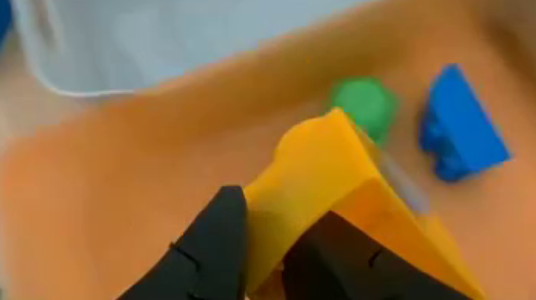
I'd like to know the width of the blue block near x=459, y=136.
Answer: 3.2cm
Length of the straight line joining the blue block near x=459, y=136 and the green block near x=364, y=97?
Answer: 4.3cm
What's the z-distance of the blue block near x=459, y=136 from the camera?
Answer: 21.4cm
